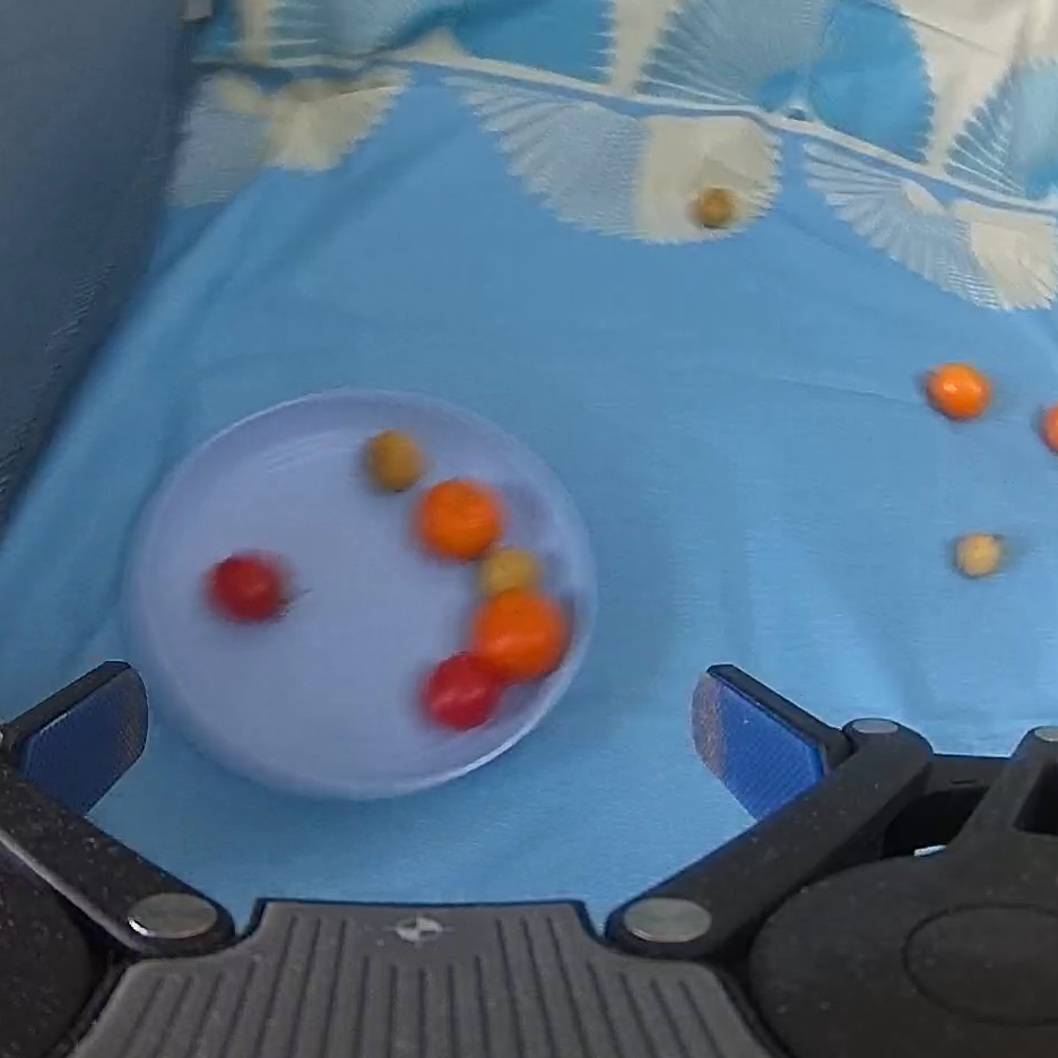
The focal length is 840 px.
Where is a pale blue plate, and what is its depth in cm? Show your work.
Position in the image: (308, 700)
Endpoints: (132, 562), (591, 627)
Span in the image = √((591 − 132)² + (627 − 562)²) = 464 px
Actual span ≈ 19.3 cm
Depth = focal length × actual span ÷ span in the image = 840 × 19.3 ÷ 464 = 34.9 cm
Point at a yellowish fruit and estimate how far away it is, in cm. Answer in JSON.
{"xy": [508, 567], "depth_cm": 35.6}
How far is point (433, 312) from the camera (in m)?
0.466
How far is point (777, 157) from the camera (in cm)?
57.6
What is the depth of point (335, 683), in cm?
33.6
